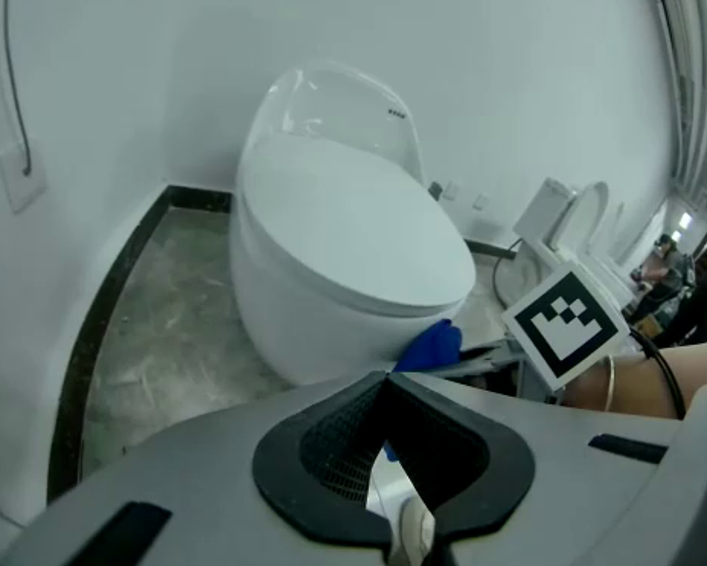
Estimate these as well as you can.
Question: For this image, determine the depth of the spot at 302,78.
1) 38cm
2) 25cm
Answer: 1

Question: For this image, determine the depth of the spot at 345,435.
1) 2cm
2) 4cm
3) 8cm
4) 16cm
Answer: 3

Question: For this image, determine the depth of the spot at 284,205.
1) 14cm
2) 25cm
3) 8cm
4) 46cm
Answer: 2

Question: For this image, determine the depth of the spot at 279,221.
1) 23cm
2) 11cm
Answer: 1

